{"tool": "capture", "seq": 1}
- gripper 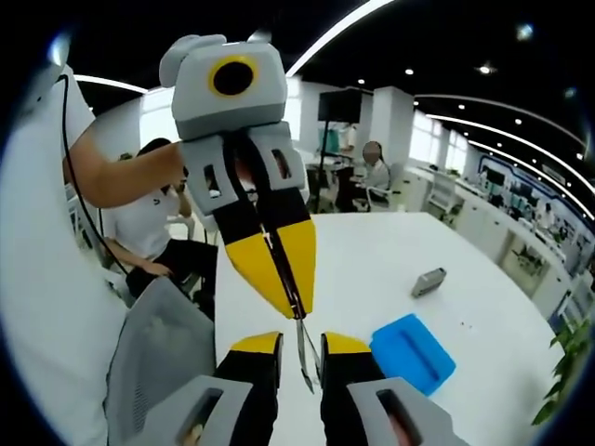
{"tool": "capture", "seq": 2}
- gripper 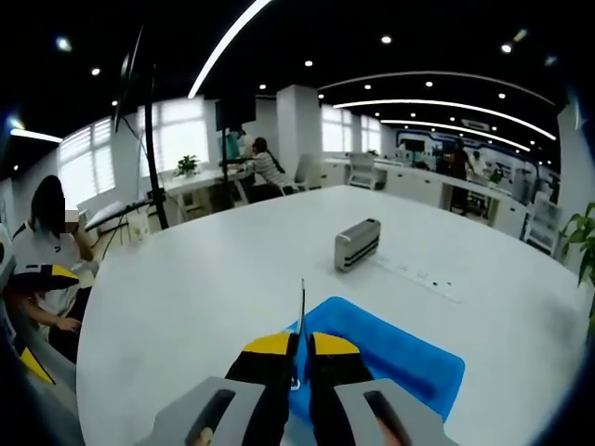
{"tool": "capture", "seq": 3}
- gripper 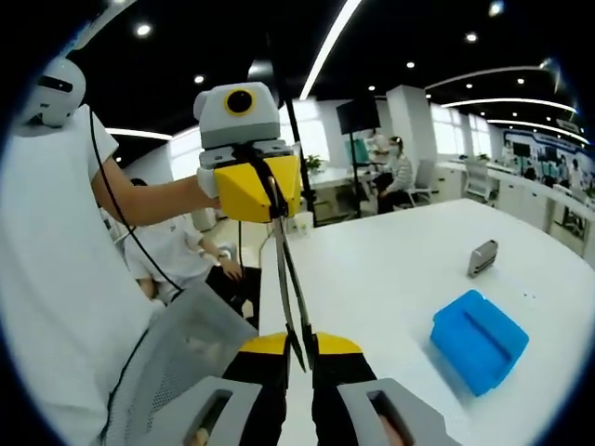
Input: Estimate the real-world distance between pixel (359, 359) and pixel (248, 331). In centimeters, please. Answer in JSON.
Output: {"estimate_cm": 32.1}
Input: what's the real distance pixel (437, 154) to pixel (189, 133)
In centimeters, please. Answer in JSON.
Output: {"estimate_cm": 597.1}
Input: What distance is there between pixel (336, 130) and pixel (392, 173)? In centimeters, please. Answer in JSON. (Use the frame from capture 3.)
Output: {"estimate_cm": 283.7}
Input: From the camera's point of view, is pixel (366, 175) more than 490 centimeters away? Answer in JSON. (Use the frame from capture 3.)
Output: {"estimate": false}
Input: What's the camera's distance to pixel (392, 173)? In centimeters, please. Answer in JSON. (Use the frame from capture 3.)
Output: {"estimate_cm": 206.0}
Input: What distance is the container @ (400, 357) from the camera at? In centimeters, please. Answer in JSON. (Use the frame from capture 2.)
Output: {"estimate_cm": 15.5}
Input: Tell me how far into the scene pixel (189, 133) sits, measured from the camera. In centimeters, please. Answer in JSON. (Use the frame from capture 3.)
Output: {"estimate_cm": 382.4}
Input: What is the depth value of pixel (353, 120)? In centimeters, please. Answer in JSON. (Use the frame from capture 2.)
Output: {"estimate_cm": 521.4}
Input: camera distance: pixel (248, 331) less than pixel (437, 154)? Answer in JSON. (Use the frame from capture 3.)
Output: {"estimate": true}
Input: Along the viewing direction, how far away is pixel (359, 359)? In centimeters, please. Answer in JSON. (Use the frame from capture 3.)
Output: {"estimate_cm": 7.1}
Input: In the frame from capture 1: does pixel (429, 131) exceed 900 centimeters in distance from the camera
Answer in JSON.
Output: {"estimate": false}
